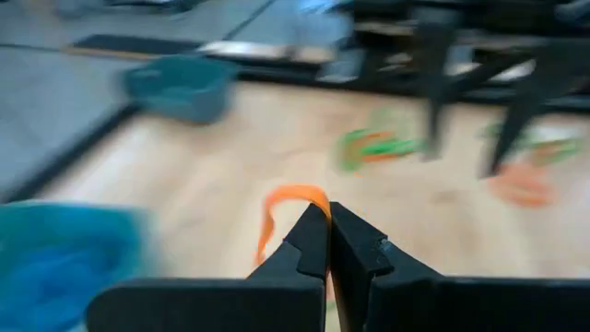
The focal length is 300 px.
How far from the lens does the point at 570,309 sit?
35 mm

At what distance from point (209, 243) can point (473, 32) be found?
0.28 metres

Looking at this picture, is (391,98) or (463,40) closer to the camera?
(463,40)

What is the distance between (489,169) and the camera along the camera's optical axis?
171 mm

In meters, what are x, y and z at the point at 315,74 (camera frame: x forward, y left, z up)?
(0.541, -0.033, 0.171)

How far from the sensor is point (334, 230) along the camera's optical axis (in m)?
0.09

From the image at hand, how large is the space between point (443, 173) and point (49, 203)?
0.41m

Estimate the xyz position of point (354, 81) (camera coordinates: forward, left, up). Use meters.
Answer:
(0.511, -0.097, 0.149)

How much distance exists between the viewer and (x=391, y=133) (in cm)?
43.0

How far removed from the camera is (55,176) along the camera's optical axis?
14.50 inches

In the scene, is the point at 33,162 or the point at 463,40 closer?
the point at 463,40

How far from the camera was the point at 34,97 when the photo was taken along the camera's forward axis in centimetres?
236.7

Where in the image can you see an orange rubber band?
(288, 207)

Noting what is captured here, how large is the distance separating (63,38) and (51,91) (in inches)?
52.45

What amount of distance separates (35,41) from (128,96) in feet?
13.16

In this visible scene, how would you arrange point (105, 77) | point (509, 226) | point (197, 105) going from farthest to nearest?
point (105, 77) → point (197, 105) → point (509, 226)

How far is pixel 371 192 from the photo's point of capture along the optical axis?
13.70 inches

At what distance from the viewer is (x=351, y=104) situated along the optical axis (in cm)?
48.9
